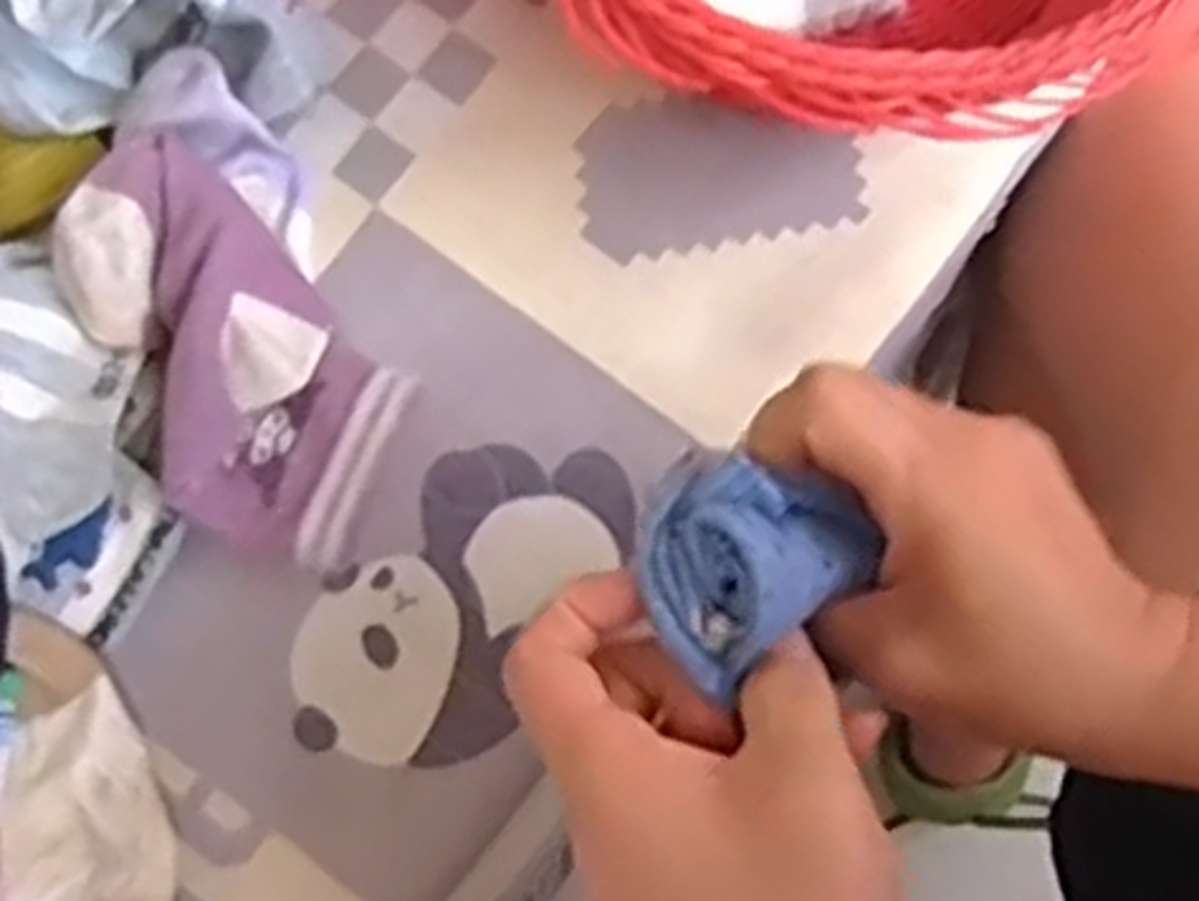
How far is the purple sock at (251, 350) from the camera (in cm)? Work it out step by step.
Endpoints: (66, 201), (355, 529)
Physical span ≈ 14.9 cm
Span in the image = sqrt((355 - 66)^2 + (529 - 201)^2) = 437 px
Focal length ≈ 1560 px
Depth = focal length * physical span / span in the image = 1560 * 14.9 / 437 = 53.2 cm
